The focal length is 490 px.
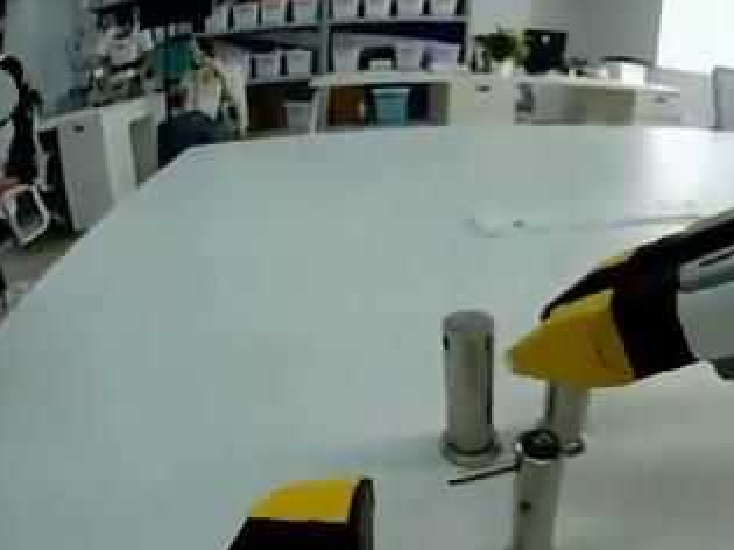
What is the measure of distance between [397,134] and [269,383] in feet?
2.437

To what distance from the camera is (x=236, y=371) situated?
27.6 cm

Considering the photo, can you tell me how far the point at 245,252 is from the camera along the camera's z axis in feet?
1.425

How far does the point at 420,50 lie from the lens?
481.1 centimetres

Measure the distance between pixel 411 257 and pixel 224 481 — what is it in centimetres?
24.0

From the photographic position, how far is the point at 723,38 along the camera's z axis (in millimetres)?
2708

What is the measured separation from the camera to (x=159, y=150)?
3.589 metres

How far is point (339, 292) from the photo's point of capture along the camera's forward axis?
35.1 centimetres

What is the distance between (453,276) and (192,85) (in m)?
4.118

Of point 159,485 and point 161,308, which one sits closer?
point 159,485

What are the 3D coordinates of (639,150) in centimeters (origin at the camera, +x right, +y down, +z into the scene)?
(46.7, -22.5, 75.0)

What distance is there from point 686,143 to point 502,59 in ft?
8.230

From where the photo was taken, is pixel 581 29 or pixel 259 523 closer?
pixel 259 523

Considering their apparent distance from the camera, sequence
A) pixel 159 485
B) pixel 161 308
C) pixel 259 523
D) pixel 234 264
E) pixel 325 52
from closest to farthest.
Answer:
pixel 259 523, pixel 159 485, pixel 161 308, pixel 234 264, pixel 325 52

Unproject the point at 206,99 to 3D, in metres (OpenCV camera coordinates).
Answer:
(-1.477, -1.431, 3.922)

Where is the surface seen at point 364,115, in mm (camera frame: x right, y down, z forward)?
(-89, -1602, 4893)

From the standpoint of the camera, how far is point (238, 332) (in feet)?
1.033

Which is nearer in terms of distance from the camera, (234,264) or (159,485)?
(159,485)

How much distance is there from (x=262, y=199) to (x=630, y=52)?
4884 mm

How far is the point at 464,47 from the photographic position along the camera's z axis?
4783mm

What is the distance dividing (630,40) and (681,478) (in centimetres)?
516.0

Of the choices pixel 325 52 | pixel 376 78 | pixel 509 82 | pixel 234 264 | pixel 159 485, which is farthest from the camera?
pixel 325 52

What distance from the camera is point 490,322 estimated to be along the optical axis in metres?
0.177
